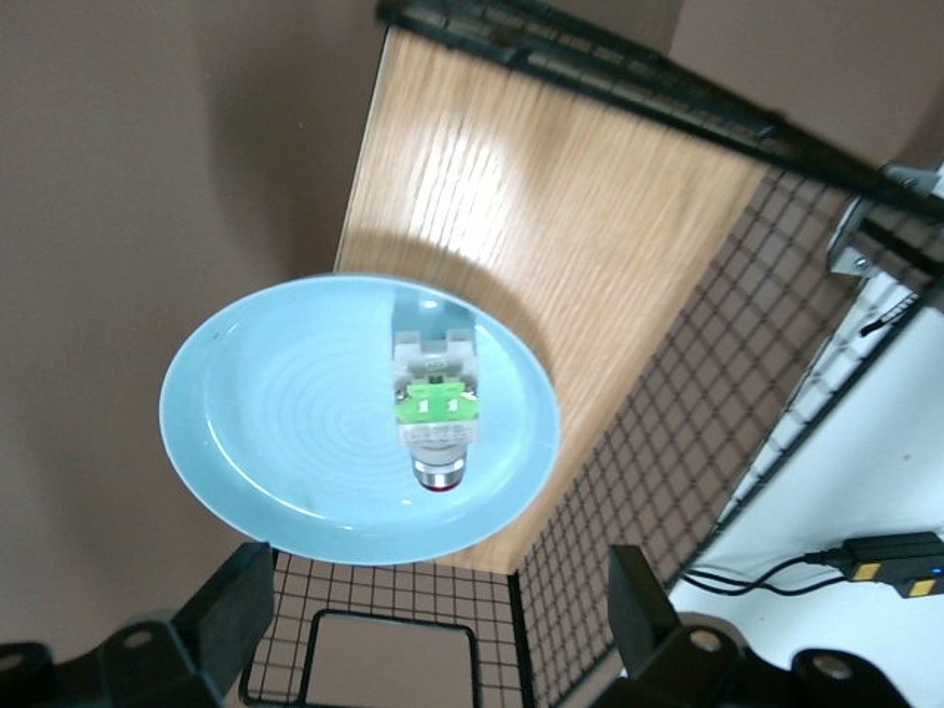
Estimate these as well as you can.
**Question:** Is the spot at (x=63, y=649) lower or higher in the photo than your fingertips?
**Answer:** lower

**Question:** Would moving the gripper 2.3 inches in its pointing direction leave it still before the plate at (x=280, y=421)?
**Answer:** yes

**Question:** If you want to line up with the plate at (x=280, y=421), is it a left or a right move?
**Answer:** left

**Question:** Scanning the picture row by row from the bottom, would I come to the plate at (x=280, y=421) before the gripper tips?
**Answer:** no

